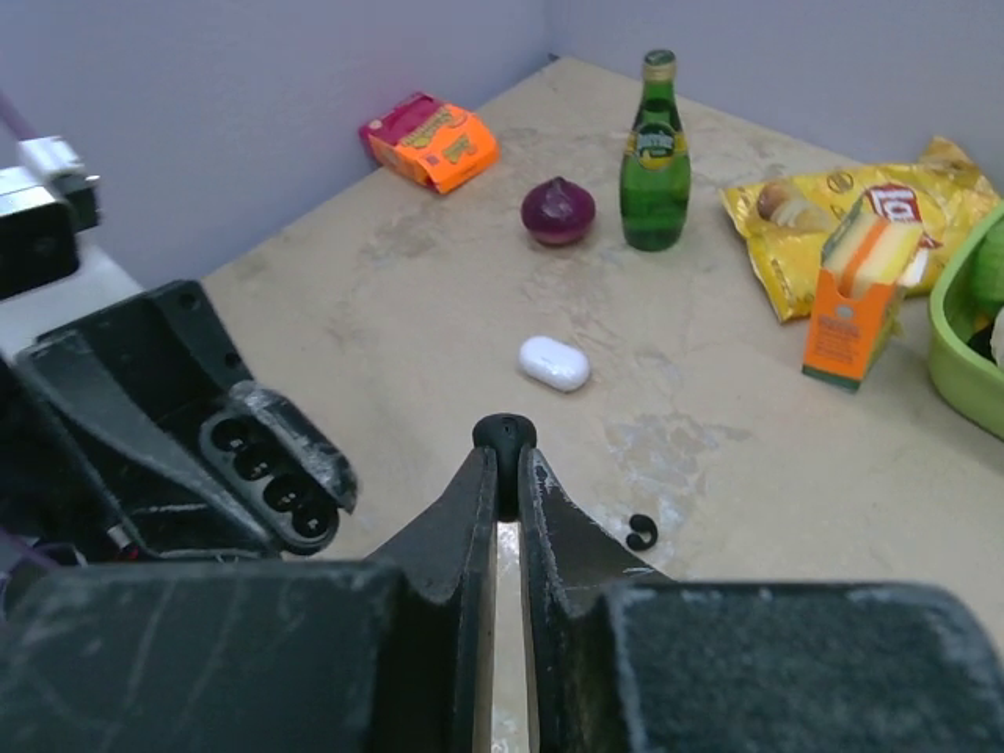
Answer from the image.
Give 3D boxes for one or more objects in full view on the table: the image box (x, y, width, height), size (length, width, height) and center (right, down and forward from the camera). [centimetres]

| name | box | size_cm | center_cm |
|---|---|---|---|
| orange cardboard box | [802, 201, 127, 191] | [6.2, 5.5, 11.3] | [26.6, -4.3, 46.6] |
| white oval object | [519, 336, 71, 56] | [6.0, 3.6, 2.5] | [4.7, -0.8, 54.3] |

